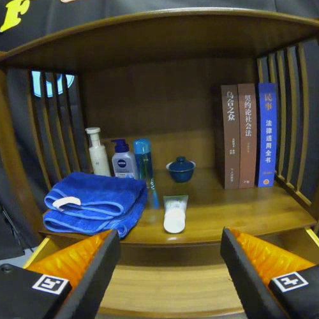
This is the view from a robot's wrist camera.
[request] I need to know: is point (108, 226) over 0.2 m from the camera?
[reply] yes
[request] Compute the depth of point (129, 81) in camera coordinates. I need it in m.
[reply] 0.554 m
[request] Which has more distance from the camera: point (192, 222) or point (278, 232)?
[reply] point (192, 222)
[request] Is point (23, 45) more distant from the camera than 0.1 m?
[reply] yes
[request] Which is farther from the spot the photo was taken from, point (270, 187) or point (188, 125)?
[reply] point (188, 125)
